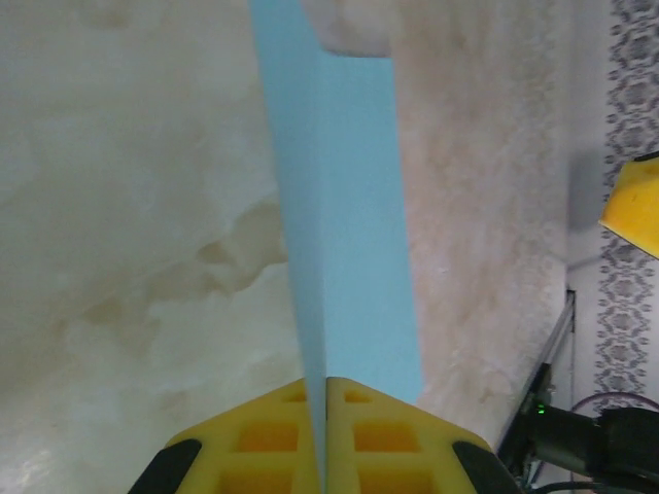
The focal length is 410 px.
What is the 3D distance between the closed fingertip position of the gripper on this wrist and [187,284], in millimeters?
59

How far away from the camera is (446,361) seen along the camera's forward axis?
28.6cm

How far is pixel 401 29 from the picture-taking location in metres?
0.211

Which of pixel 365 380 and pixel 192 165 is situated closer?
pixel 192 165

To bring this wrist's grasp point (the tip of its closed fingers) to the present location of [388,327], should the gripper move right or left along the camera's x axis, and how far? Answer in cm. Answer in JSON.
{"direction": "right", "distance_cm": 3.5}

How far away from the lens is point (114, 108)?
4.19 inches

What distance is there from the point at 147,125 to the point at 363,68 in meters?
0.113

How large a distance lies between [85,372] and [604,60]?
73.2cm

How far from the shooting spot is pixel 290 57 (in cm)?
15.3

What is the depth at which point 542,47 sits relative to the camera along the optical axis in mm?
425

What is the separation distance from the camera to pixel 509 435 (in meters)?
0.426

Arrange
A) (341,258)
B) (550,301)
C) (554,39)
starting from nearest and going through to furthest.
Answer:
(341,258) < (554,39) < (550,301)

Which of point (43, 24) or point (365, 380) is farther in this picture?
point (365, 380)

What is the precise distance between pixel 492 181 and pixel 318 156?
0.720 feet

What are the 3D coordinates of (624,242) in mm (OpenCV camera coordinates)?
(471, -13, 625)

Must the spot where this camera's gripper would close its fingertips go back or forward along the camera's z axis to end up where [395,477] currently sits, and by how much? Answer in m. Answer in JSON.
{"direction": "back", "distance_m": 0.034}

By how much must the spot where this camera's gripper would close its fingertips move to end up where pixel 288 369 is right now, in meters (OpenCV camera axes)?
(-0.015, 0.014, 0.070)

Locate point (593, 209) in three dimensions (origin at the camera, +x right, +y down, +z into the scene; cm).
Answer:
(43.1, -6.5, 63.8)

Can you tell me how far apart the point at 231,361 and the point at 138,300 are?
0.042 metres

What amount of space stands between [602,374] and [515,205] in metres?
0.505

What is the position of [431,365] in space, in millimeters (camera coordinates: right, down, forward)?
(73, 77, 268)

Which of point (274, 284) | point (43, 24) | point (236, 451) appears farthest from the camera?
point (274, 284)

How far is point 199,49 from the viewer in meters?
0.124

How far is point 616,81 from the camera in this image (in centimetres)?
57.6

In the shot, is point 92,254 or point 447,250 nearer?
point 92,254

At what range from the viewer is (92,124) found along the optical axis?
0.102 metres

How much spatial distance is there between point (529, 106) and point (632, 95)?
0.292m
